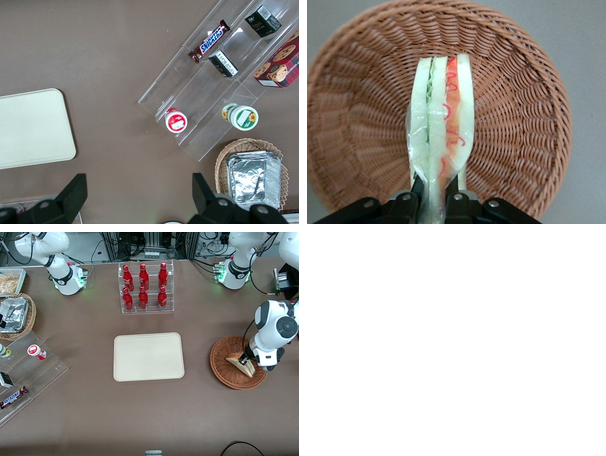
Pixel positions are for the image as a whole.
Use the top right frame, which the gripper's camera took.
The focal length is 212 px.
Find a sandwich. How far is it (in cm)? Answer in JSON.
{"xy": [440, 122], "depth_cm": 14.8}
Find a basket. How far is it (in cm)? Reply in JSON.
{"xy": [518, 111], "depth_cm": 25.9}
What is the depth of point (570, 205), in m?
0.30
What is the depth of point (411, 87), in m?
0.26
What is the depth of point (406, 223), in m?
0.09
